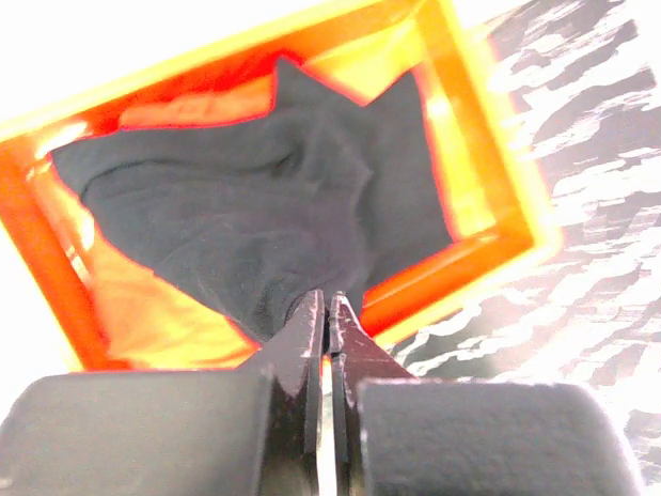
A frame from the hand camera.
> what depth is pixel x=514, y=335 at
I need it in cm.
48.7 centimetres.
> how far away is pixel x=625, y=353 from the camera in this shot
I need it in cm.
52.3 centimetres.
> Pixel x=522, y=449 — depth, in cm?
3.0 centimetres.
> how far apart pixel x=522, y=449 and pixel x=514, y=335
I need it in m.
0.508 metres.
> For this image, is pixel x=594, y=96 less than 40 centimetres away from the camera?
No.
